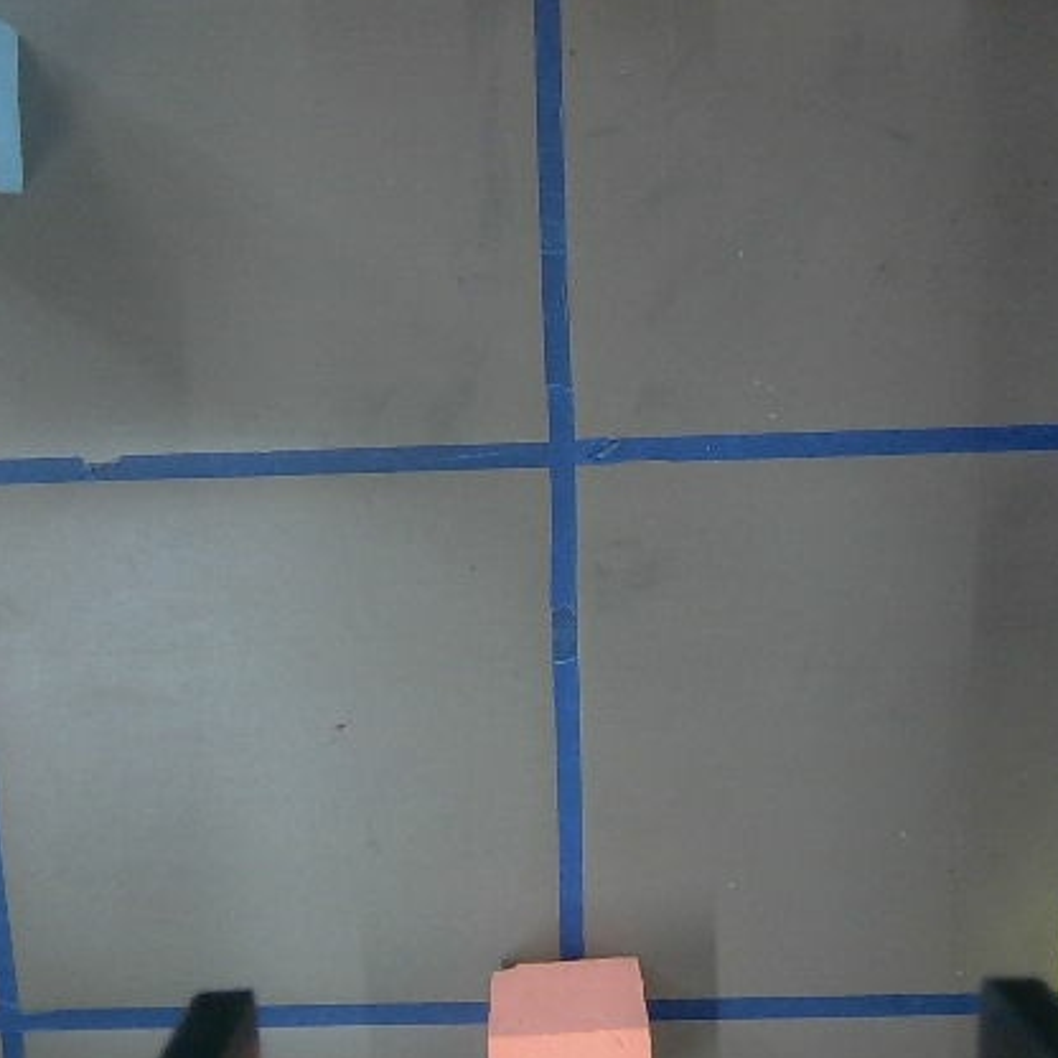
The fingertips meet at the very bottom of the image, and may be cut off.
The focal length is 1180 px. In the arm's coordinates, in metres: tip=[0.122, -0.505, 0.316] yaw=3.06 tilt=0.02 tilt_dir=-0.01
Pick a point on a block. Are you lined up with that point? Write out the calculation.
Block: at (573, 1056)
Spot straight below the gripper: (575, 639)
Error right in the image ≈ -0.004 m
Error up in the image ≈ -0.150 m
Image right, in the arm's axes = (cos(yaw), sin(yaw)) = (cos(3.06), sin(3.06)) = (-0.997, 0.082)
Image up, in the arm's axes = (-sin(yaw), cos(yaw)) = (-0.082, -0.997)
Move = error right × image right + error up × image up = -0.004 × (-0.997, 0.082) + (-0.150) × (-0.082, -0.997) = (0.016, 0.149) m
Goal = tip + move = (0.122, -0.505) + (0.016, 0.149) = (0.138, -0.356) m
Distance to move = √(0.016² + 0.149²) = 0.150 m
Lined up (within 0.02 m)? 0.150 ≥ 0.02, so no
